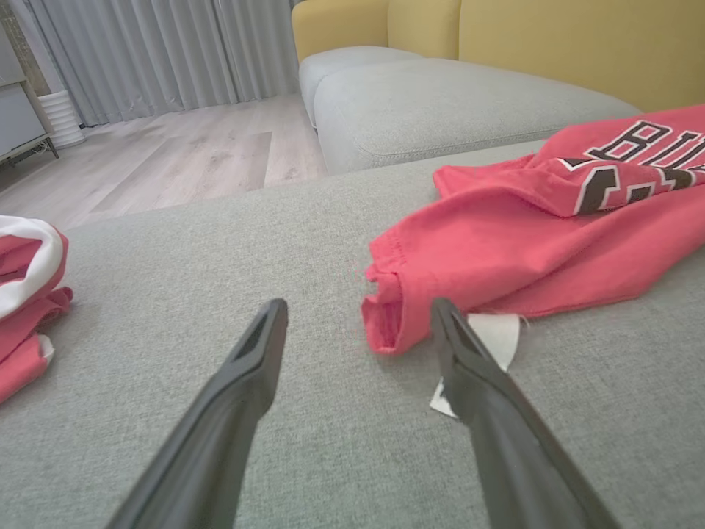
From the camera's point of view, is pixel (169, 114) more than 20 feet away?
Answer:
no
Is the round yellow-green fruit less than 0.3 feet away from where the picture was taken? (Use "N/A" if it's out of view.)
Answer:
N/A
Please give distance of pixel (103, 463) from pixel (14, 129). I need it in feet. No need to be exact.
Answer:
9
Is it more than 0.4 feet from the camera to the white tag? (Use "N/A" if it's out of view.)
Answer:
yes
